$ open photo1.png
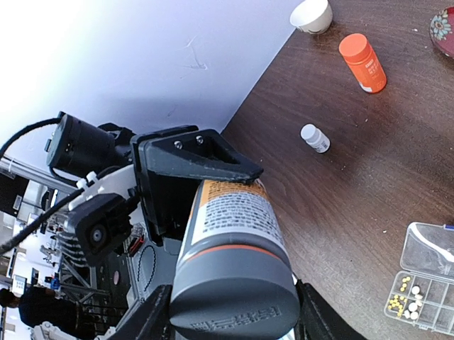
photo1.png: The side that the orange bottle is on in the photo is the right.
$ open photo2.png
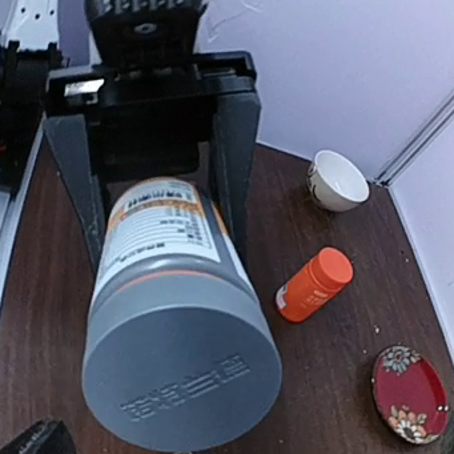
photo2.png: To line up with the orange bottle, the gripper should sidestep right.
